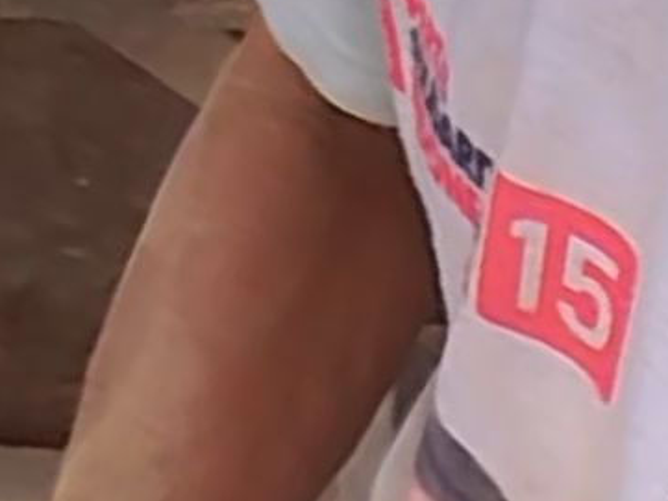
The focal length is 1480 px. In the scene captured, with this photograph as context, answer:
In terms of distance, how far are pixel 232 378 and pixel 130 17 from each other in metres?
0.67

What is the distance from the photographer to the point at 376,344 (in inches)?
17.34

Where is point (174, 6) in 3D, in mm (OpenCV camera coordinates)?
(-112, -171, 1025)

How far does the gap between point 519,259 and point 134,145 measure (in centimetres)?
177.2

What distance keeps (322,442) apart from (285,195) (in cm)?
7.0

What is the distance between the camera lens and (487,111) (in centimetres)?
27.7

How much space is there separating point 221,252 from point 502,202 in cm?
15.9

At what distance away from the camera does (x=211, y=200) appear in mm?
419

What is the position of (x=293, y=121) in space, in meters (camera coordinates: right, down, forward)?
(-0.012, -0.037, 0.423)

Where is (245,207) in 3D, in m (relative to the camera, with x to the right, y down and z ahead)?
(-0.025, -0.012, 0.414)

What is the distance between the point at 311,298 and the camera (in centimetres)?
41.8

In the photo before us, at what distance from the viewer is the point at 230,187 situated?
417 millimetres

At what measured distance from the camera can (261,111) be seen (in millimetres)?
423

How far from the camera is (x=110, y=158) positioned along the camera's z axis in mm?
1988

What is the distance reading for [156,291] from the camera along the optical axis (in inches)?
16.57

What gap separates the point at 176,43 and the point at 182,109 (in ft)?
3.39

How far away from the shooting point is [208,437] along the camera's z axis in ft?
1.29
